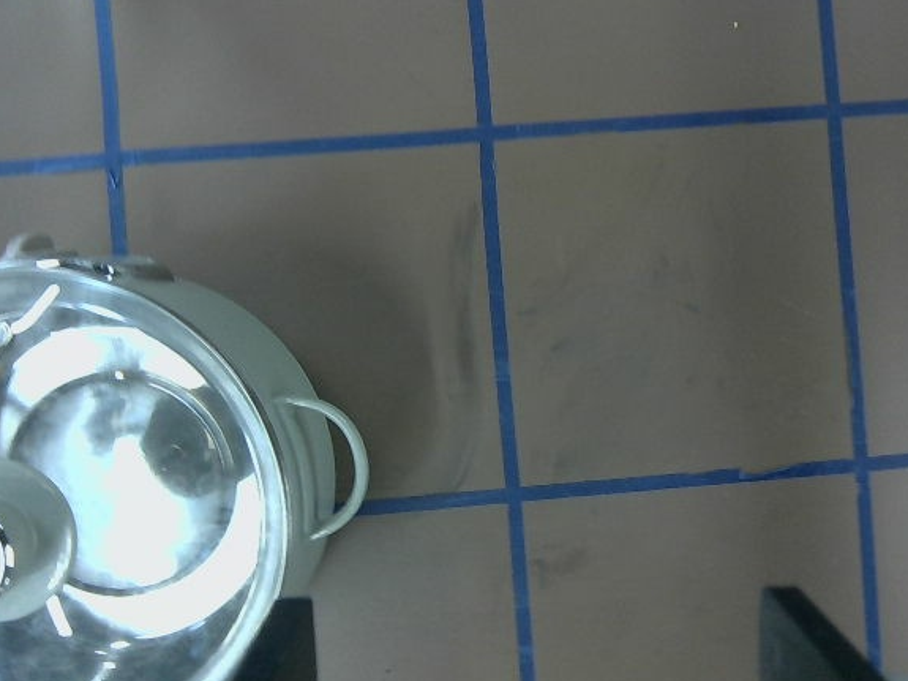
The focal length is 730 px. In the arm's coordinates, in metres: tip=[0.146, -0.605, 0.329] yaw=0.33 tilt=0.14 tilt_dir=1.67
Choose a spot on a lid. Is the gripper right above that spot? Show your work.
Lid: pixel (100, 395)
Going straight down, the gripper lands at: (483, 444)
Error right in the image: about -0.224 m
Error up in the image: about 0.038 m
Image right, in the arm's axes = (cos(yaw), sin(yaw)) = (cos(0.33), sin(0.33)) = (0.946, 0.324)
Image up, in the arm's axes = (-sin(yaw), cos(yaw)) = (-0.324, 0.946)
Move = error right * image right + error up * image up = -0.224 * (0.946, 0.324) + 0.038 * (-0.324, 0.946) = (-0.224, -0.037) m
Target = tip + move = (0.146, -0.605) + (-0.224, -0.037) = (-0.078, -0.642) m
Distance to move = sqrt((-0.224)^2 + (-0.037)^2) = 0.227 m
Lined up (within 0.02 m)? 0.227 >= 0.02, so no
